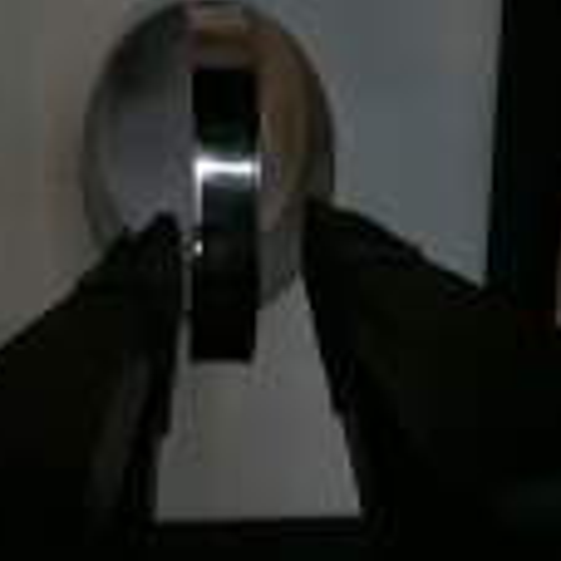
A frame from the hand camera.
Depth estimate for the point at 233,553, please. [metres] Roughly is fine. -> It's 0.22 metres away.
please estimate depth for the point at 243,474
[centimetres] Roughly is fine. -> 22 centimetres.
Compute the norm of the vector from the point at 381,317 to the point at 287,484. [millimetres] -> It comes to 122 millimetres.
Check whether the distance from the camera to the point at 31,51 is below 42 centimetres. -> yes
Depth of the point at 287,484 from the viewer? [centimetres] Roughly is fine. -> 22 centimetres from the camera.
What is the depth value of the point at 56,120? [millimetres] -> About 189 millimetres.
